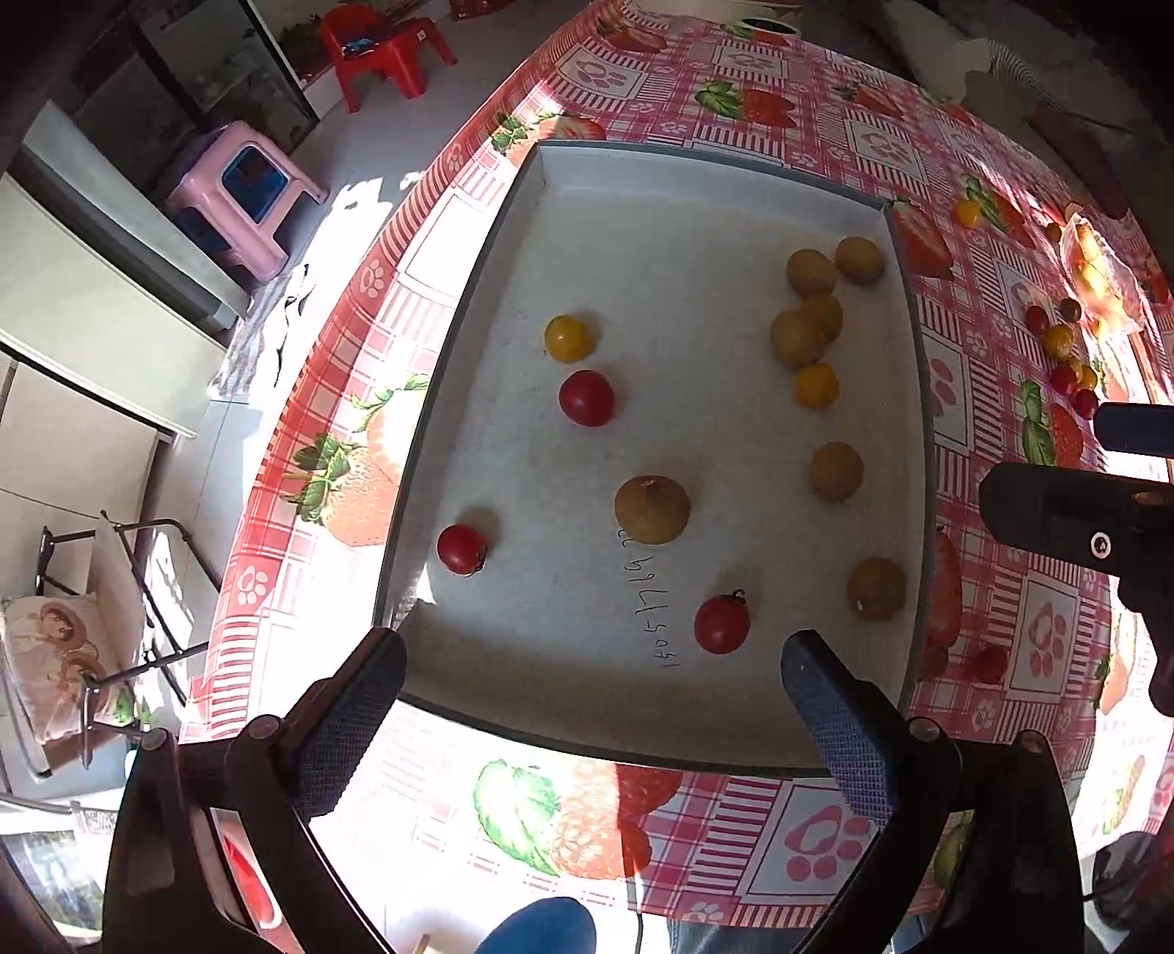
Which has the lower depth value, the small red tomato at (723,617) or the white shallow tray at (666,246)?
small red tomato

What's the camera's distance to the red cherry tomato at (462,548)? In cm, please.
17.5

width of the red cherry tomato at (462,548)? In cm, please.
2.1

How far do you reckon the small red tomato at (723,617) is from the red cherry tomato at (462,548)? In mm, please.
105

